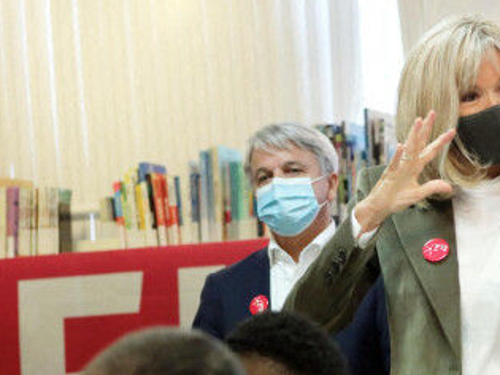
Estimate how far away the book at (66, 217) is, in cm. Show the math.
Opposite edges: (64, 189), (65, 252)
Real size ≈ 24.9 cm
Size in pixels = √((65 − 64)² + (252 − 189)²) = 63 px
Focal length ≈ 1300 px
Depth = focal length × real size / size in pixels = 1300 × 24.9 / 63 = 513.8 cm
